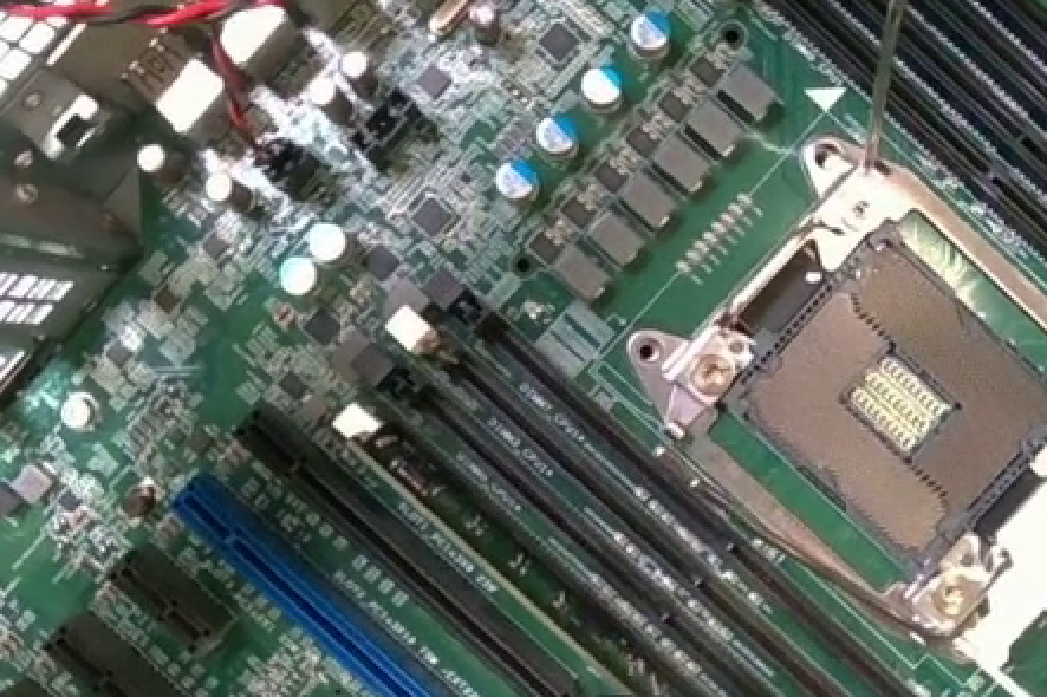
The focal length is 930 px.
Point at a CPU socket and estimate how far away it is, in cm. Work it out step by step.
Location: (911, 388)
Edge pixels: (775, 543), (1024, 275)
Size in pixels = √((1024 − 775)² + (543 − 275)²) = 366 px
Real size ≈ 7.9 cm
Distance from the camera = focal length × real size / size in pixels = 930 × 7.9 / 366 = 20.1 cm
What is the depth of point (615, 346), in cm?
20.2
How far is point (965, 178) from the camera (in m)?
0.197
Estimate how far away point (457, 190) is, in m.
0.201
